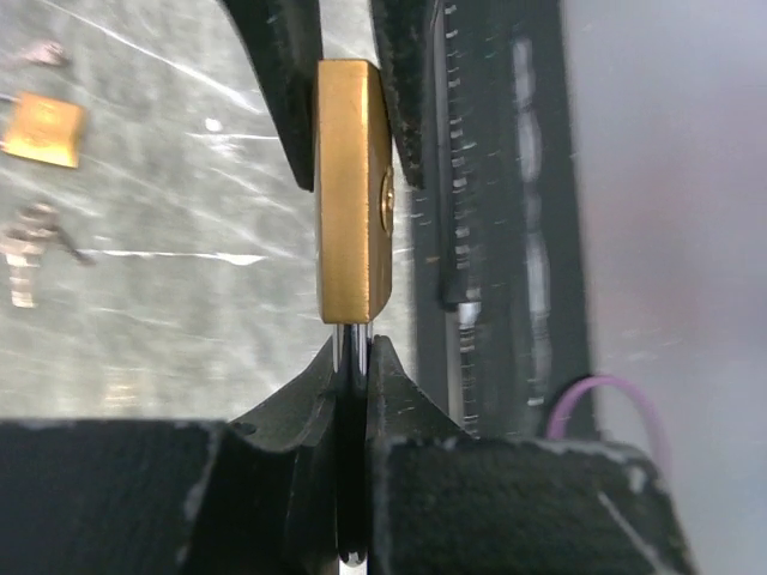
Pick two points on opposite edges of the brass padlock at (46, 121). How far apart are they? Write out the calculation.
Physical size ≈ 3.5 cm
Edges: (38, 161), (52, 100)
Size in the image = sqrt((52 - 38)^2 + (161 - 100)^2) = 63 px
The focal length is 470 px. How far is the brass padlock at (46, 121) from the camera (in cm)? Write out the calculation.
Distance from the camera = focal length * physical size / size in the image = 470 * 3.5 / 63 = 26.1 cm
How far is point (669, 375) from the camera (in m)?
0.41
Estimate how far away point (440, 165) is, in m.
0.36
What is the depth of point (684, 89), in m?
0.46
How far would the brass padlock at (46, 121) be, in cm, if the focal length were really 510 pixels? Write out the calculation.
Distance from the camera = focal length * physical size / size in the image = 510 * 3.5 / 63 = 28.3 cm
